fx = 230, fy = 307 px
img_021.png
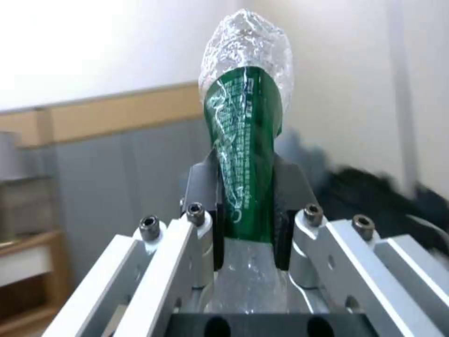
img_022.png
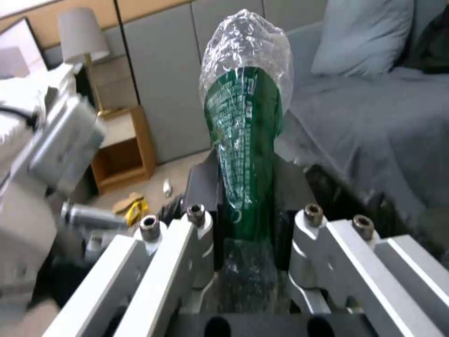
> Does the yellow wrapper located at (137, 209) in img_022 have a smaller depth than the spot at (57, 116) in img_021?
Yes
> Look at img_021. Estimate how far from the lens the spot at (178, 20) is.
1.67 meters
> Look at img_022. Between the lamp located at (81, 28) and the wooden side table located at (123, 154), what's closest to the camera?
The lamp
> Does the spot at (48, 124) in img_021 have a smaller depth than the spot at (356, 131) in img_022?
No
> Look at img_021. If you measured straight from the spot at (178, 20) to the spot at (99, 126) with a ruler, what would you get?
0.80 meters
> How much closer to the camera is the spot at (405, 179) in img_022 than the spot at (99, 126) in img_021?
1.15 meters
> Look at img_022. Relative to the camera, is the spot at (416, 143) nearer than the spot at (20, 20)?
Yes
